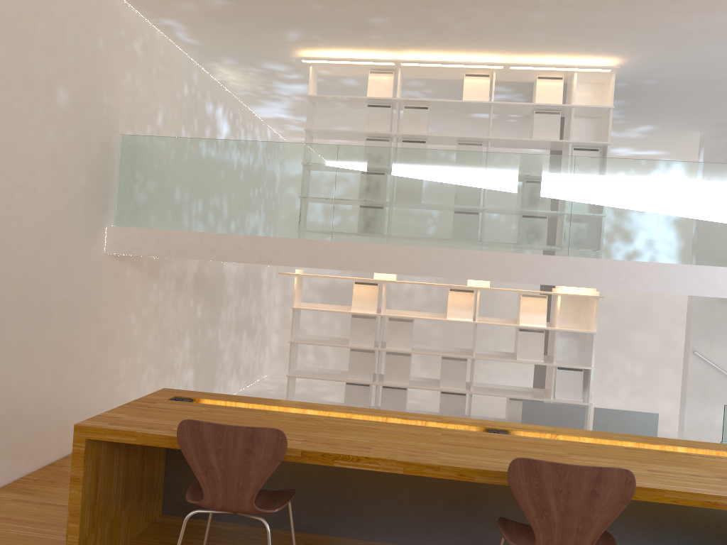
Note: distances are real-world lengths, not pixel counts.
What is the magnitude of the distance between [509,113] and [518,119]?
6.37 feet

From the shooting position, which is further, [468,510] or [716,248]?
[716,248]

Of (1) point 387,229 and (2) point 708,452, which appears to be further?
(1) point 387,229

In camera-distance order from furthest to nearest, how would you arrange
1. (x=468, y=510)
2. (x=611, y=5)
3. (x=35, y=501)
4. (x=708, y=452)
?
(x=611, y=5)
(x=35, y=501)
(x=468, y=510)
(x=708, y=452)

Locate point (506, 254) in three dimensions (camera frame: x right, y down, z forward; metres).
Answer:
(1.07, -0.14, 4.71)

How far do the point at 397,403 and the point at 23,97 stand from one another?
13.2ft

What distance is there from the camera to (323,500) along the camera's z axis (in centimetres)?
294

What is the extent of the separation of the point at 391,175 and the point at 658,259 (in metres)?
2.09

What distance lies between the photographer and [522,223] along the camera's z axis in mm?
4801

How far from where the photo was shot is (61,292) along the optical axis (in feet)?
14.9

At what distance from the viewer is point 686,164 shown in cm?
466

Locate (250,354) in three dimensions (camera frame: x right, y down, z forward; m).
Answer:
(-1.67, 1.21, 9.30)

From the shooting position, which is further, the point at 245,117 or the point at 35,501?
the point at 245,117

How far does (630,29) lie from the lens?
4973 mm

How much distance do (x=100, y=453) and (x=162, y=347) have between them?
4.00 m

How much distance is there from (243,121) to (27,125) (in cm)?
437

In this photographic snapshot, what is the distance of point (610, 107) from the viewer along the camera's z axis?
18.8 feet

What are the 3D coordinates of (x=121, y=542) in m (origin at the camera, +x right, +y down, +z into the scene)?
(-1.02, 1.14, 2.65)

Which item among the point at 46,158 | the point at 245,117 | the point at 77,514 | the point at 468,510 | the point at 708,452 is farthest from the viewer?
the point at 245,117

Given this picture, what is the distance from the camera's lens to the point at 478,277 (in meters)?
4.73

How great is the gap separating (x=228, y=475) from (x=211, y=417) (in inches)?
17.9

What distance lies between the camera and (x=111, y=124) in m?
5.05

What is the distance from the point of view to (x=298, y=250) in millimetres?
4901
